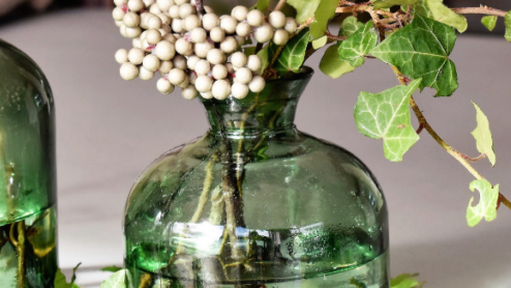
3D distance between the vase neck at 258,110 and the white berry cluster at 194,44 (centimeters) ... 5
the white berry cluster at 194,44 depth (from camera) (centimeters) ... 68
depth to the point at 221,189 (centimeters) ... 72
